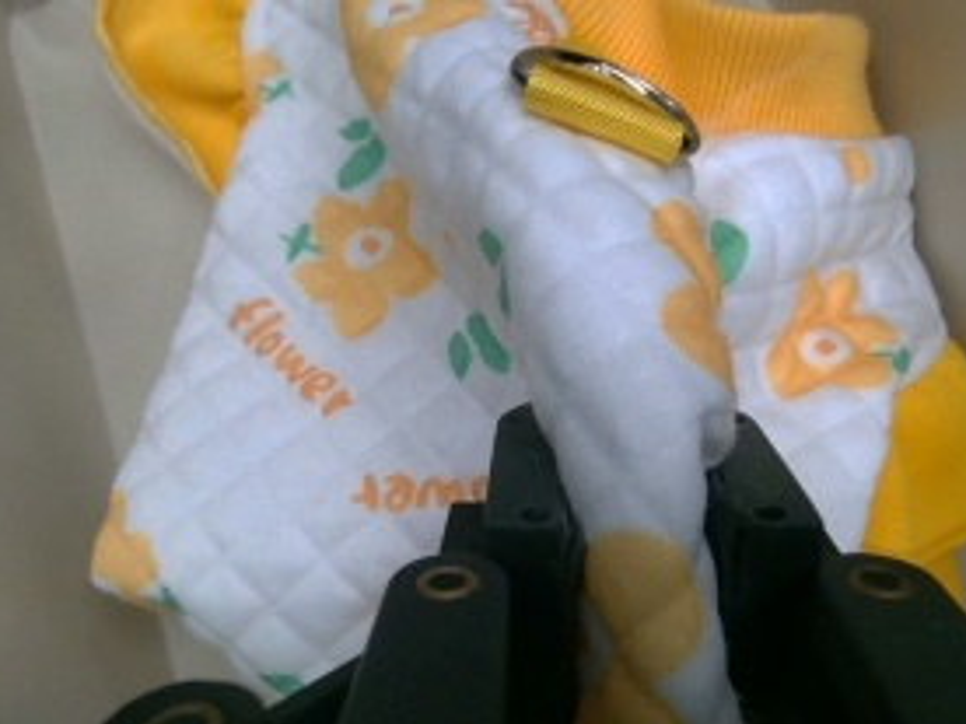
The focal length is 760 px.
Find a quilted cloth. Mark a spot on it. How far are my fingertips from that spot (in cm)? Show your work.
Where the fingertips would meet: at (607, 470), depth ≈ 11.4 cm
Quilted cloth: at (316, 424), depth ≈ 13.2 cm
Forward = object depth − fingertip depth = 13.2 − 11.4 = 1.8 cm
Right of the fingertips ≈ -4.9 cm
Down from the fingertips ≈ -0.7 cm
Total distance = √(forward² + right² + down²) = √(1.8² + (-4.9)² + (-0.7)²) = 5.3 cm
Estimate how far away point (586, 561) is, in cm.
8.0
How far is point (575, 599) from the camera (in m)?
0.08
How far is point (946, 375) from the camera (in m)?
0.14
